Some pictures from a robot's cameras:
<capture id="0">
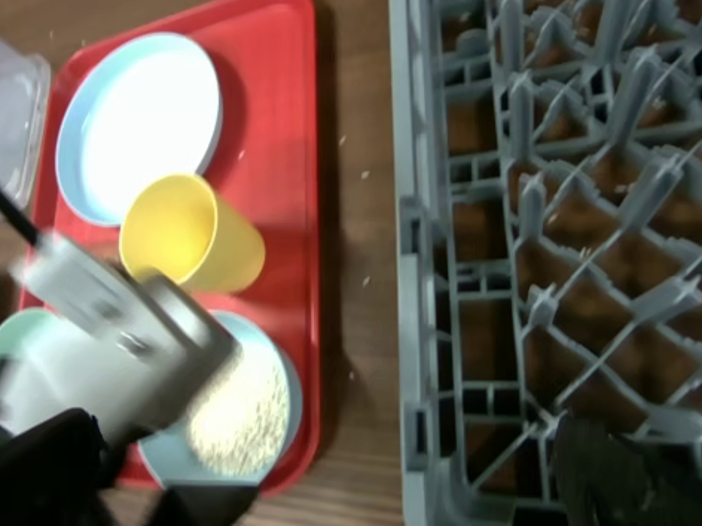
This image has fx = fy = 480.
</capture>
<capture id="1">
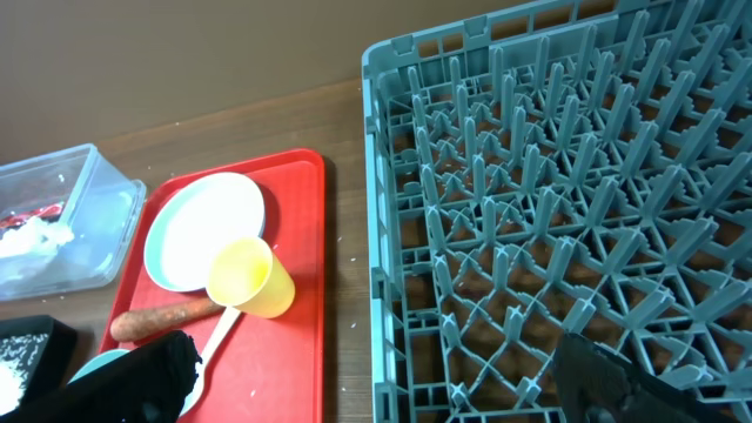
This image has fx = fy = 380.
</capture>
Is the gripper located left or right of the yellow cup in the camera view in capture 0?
right
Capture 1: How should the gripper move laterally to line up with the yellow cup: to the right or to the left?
left
